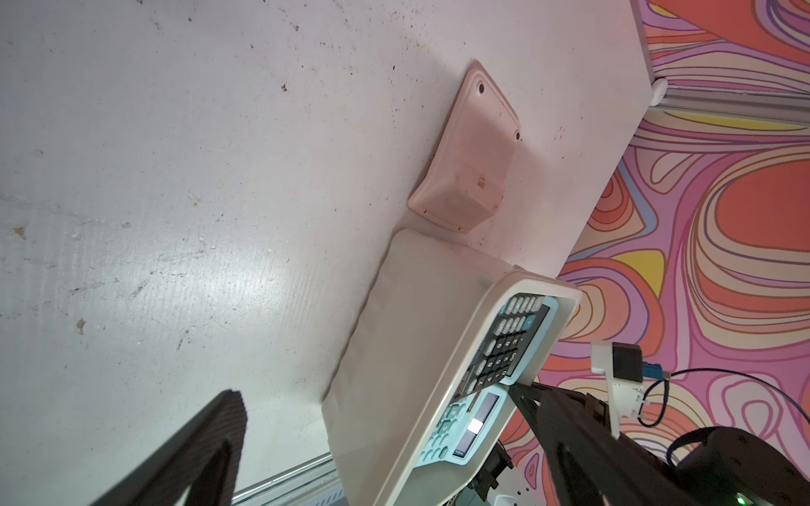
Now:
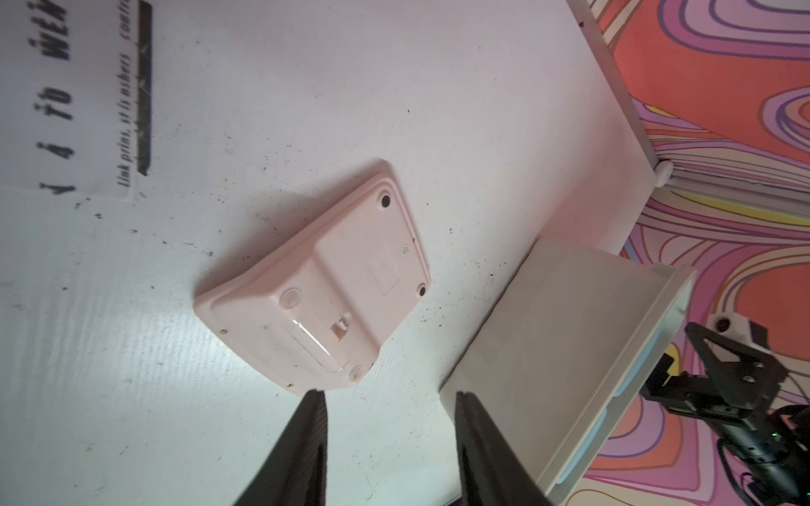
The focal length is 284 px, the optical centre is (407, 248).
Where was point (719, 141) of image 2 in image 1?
[713, 44]
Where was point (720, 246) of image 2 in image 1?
[706, 157]
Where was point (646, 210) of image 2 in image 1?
[638, 132]
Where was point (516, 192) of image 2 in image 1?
[537, 61]
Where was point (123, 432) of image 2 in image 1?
[223, 200]
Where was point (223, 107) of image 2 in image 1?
out of view
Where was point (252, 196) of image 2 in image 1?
out of view
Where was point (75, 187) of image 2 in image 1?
out of view
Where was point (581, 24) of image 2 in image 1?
out of view
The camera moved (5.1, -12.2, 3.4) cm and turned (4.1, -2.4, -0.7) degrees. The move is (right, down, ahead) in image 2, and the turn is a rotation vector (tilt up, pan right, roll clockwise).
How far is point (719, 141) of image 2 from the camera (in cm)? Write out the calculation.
Same point in image 1: (713, 44)
Lens distortion: small, but non-square pixels can throw off triangulation
Depth by eye ~ 42.9 cm
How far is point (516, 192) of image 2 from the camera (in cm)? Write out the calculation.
Same point in image 1: (537, 61)
Lens distortion: small, but non-square pixels can throw off triangulation
Depth by eye ~ 30.2 cm
